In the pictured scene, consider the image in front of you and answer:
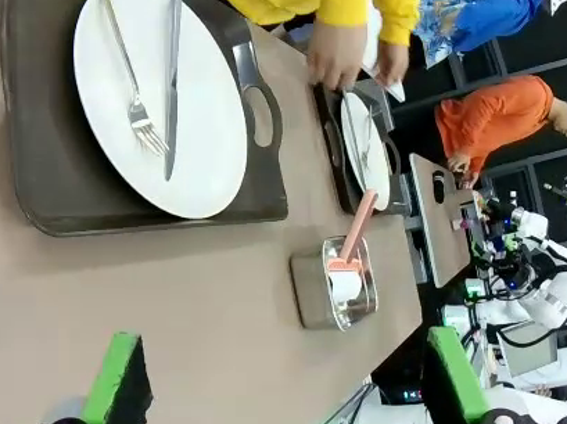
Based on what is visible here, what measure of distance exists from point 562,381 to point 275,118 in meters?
4.226

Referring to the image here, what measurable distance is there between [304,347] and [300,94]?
0.424 meters

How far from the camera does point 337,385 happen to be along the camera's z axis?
71.2 cm

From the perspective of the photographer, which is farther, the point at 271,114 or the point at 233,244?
the point at 271,114

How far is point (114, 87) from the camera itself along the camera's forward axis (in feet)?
1.381

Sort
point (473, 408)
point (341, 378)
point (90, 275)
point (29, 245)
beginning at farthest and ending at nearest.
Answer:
1. point (341, 378)
2. point (90, 275)
3. point (29, 245)
4. point (473, 408)

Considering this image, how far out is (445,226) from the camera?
7.759 feet

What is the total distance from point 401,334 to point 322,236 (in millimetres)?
386

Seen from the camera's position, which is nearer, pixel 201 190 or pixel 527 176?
pixel 201 190

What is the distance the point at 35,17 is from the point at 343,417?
38.34 inches

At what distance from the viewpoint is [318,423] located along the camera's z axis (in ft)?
2.092

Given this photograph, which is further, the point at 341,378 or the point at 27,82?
the point at 341,378

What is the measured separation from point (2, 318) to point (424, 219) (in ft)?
6.296

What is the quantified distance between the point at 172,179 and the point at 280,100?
33.8 centimetres

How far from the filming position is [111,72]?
0.420 meters

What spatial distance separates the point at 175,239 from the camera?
0.478 meters

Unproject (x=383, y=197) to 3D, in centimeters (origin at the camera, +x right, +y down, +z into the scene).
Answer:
(22.5, -3.2, 111.9)

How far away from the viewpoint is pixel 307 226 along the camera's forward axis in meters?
0.745

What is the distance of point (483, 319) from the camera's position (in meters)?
2.051

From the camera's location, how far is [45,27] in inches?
14.49

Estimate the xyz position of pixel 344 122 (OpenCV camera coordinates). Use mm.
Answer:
(123, -179, 996)

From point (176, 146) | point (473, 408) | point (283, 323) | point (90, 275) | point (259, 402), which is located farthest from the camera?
point (283, 323)

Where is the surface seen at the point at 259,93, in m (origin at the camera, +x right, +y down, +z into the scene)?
(-0.034, -0.171, 0.711)
